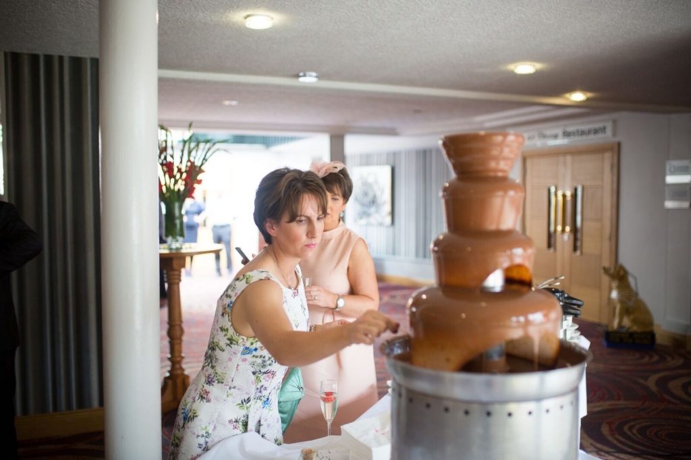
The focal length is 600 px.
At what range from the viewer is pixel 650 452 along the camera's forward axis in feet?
13.3

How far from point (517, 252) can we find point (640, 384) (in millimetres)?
5438

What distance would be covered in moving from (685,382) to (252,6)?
5238 mm

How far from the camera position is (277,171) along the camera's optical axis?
5.63 feet

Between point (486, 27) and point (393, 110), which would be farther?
point (393, 110)

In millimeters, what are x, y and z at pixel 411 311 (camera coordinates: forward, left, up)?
(1079, -119, -147)

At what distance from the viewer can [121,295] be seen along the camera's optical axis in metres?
2.29

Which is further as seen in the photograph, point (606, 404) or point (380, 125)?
point (380, 125)

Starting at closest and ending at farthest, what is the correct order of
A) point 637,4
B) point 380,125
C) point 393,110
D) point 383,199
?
1. point 637,4
2. point 393,110
3. point 380,125
4. point 383,199

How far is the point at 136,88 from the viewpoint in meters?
2.23

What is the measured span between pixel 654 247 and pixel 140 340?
7048 mm

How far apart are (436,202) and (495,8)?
8486 mm

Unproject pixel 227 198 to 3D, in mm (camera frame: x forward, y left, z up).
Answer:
(16609, 3278, 873)

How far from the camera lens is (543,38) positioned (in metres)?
3.96

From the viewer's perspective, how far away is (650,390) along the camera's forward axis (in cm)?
546

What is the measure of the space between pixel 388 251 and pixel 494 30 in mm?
9269

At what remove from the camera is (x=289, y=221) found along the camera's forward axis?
5.45 ft

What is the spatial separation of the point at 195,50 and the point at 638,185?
236 inches

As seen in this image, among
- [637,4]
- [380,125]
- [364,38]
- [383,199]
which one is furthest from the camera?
[383,199]

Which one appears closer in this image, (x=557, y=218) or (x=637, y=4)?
(x=637, y=4)

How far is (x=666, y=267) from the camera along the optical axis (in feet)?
24.4

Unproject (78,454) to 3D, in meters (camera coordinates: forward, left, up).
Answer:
(3.98, 1.78, -1.50)

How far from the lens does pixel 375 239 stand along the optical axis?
13211mm
